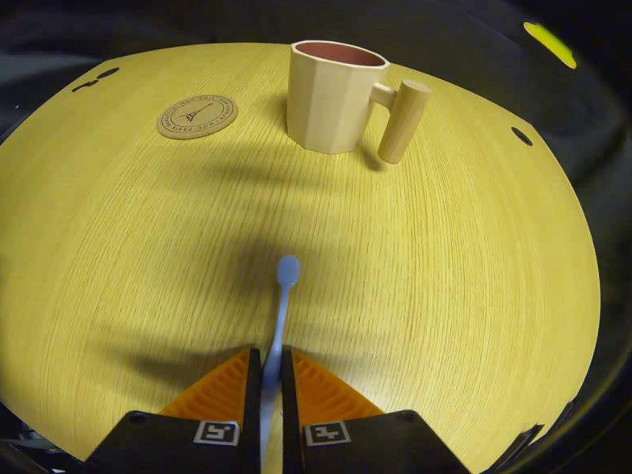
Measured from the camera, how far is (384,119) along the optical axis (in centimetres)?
25.7

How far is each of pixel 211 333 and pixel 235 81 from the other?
0.321 meters

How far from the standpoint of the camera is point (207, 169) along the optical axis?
0.190 m

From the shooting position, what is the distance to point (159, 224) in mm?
162

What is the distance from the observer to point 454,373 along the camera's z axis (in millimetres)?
142

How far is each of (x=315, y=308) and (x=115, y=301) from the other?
5.25 inches

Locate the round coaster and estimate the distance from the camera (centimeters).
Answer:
(198, 116), 22.1 centimeters

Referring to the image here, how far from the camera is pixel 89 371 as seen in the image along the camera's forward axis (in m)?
0.102

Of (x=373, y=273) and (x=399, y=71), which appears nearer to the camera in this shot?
(x=373, y=273)

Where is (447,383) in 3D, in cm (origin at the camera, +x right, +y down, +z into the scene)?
(10.0, 11.3, 13.9)

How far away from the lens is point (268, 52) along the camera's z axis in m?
0.320

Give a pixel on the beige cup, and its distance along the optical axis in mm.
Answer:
(334,97), 160 mm

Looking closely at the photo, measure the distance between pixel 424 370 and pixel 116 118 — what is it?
1.360 feet

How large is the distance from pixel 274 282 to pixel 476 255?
0.167 metres

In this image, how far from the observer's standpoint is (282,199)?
185mm

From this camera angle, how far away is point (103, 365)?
107mm

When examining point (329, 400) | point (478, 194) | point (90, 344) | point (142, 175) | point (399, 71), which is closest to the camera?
point (329, 400)

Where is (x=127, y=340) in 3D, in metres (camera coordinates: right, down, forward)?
(-0.116, 0.076, 0.120)

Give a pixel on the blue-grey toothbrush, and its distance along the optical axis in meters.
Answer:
(282, 300), 0.146 meters

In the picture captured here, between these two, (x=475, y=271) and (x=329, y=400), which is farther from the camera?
(x=475, y=271)
